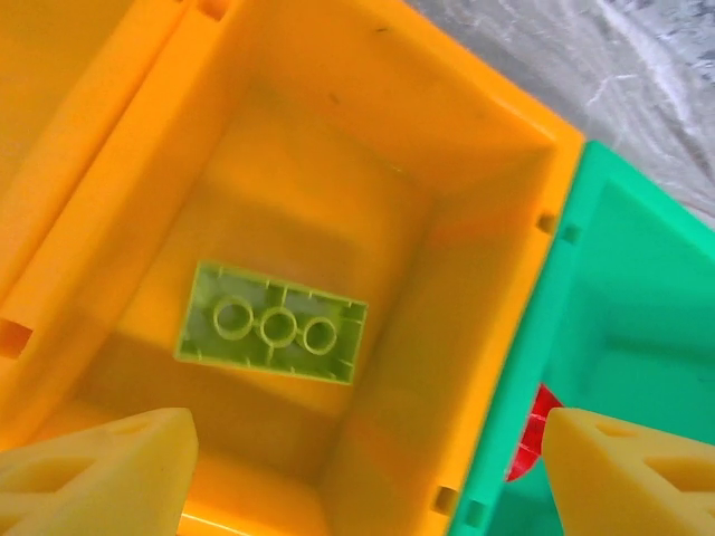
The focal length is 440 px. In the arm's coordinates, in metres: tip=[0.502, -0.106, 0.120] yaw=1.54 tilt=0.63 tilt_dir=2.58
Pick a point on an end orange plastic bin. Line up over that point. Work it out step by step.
End orange plastic bin: pixel (318, 144)
Where the gripper would land: (303, 383)
Offset right in the picture ≈ 0.011 m
Offset up in the picture ≈ 0.097 m
Picture right, in the arm's axes = (cos(yaw), sin(yaw)) = (cos(1.54), sin(1.54)) = (0.031, 1.000)
Picture up, in the arm's axes = (-sin(yaw), cos(yaw)) = (-1.000, 0.031)
Move = offset right × picture right + offset up × picture up = 0.011 × (0.031, 1.000) + 0.097 × (-1.000, 0.031) = (-0.097, 0.014) m
Goal = tip + move = (0.502, -0.106) + (-0.097, 0.014) = (0.405, -0.092) m
Distance to move = √((-0.097)² + 0.014²) = 0.098 m
Already lined up (within 0.02 m)? 0.098 ≥ 0.02, so no
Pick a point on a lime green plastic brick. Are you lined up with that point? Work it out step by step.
Lime green plastic brick: pixel (249, 321)
Where the gripper would land: (303, 383)
Offset right in the picture ≈ -0.019 m
Offset up in the picture ≈ 0.022 m
Picture right, in the arm's axes = (cos(yaw), sin(yaw)) = (cos(1.54), sin(1.54)) = (0.031, 1.000)
Picture up, in the arm's axes = (-sin(yaw), cos(yaw)) = (-1.000, 0.031)
Move = offset right × picture right + offset up × picture up = -0.019 × (0.031, 1.000) + 0.022 × (-1.000, 0.031) = (-0.023, -0.018) m
Goal = tip + move = (0.502, -0.106) + (-0.023, -0.018) = (0.479, -0.124) m
Distance to move = √((-0.023)² + (-0.018)²) = 0.029 m
Lined up (within 0.02 m)? 0.029 ≥ 0.02, so no
